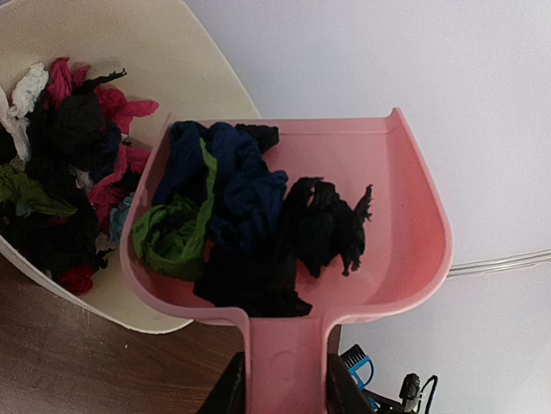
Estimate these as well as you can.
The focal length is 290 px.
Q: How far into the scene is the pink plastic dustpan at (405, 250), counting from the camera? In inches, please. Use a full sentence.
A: Looking through the camera, the pink plastic dustpan at (405, 250) is about 5.1 inches away.
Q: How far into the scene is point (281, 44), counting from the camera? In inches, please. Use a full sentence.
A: Looking through the camera, point (281, 44) is about 16.1 inches away.
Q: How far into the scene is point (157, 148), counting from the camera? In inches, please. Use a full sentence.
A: Looking through the camera, point (157, 148) is about 5.6 inches away.
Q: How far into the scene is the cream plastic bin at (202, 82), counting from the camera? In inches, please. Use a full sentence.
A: Looking through the camera, the cream plastic bin at (202, 82) is about 9.2 inches away.
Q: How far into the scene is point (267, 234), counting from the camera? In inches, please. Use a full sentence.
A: Looking through the camera, point (267, 234) is about 4.9 inches away.
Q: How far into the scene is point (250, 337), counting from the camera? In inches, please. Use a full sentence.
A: Looking through the camera, point (250, 337) is about 3.2 inches away.
